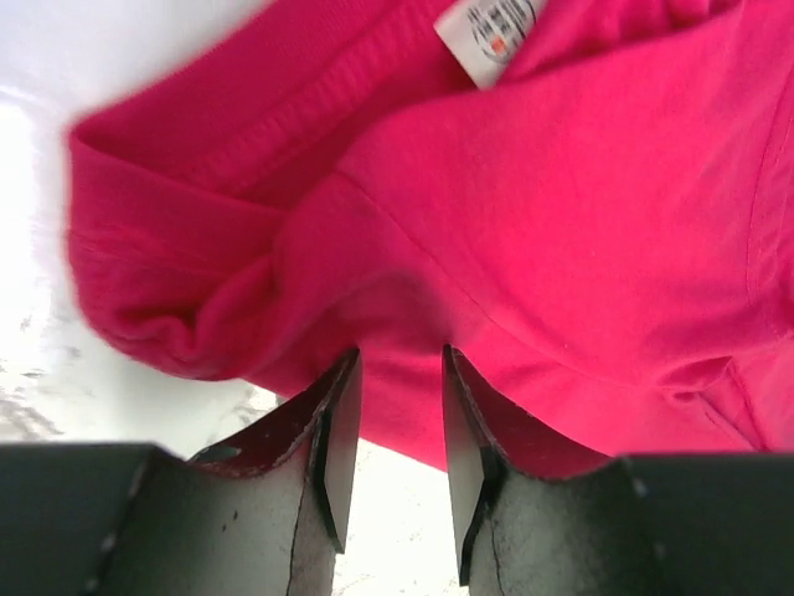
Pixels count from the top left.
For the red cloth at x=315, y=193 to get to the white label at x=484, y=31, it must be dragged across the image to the right.
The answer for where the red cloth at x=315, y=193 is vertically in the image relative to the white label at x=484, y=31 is down.
